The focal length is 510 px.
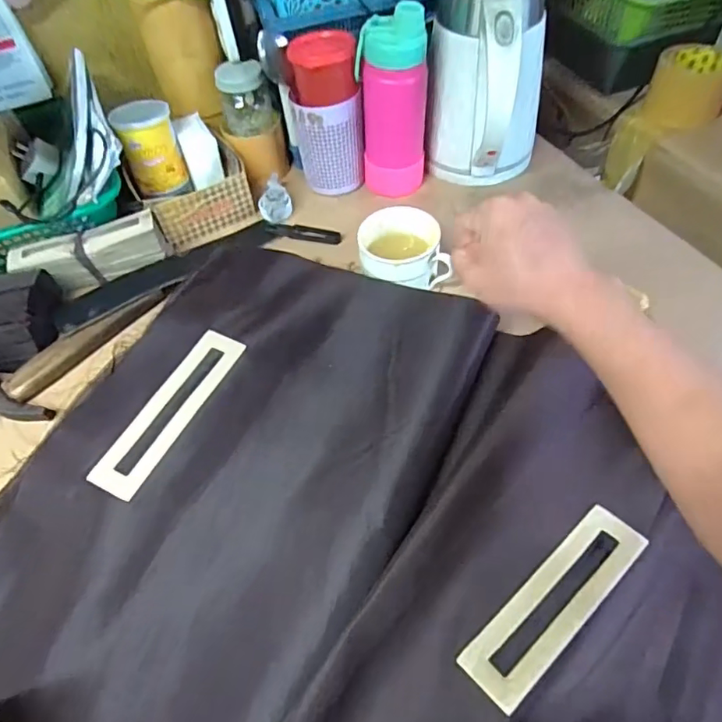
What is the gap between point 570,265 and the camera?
0.328m

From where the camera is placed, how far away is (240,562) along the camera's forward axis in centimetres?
37.5

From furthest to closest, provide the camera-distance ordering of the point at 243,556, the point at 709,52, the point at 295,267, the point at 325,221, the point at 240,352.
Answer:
the point at 709,52
the point at 325,221
the point at 295,267
the point at 240,352
the point at 243,556

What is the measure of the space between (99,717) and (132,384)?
0.241 meters

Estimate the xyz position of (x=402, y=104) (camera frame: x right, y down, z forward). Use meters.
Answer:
(0.048, -0.297, 0.595)

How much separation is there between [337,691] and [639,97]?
88.0cm

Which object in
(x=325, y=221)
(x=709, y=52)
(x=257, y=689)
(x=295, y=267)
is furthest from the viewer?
(x=709, y=52)

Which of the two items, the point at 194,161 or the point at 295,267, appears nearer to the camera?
the point at 295,267

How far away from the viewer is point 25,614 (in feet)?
1.202

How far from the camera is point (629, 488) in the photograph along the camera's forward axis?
40.2 centimetres

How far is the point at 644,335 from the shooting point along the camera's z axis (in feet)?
0.994

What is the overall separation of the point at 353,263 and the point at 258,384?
203 mm

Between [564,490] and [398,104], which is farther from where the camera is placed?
[398,104]

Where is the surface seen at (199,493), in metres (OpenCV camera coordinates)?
(-0.125, 0.103, 0.398)

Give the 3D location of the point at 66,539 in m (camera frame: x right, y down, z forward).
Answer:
(-0.223, 0.135, 0.390)

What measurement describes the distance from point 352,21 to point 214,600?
61.2 cm

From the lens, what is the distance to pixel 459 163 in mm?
661

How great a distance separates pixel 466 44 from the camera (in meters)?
0.572

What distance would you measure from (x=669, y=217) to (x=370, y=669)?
2.601 ft

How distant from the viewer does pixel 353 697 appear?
1.046 ft

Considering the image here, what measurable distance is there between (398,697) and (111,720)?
18.1 centimetres

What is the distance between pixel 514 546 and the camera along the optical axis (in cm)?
37.8

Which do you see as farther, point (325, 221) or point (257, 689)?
point (325, 221)
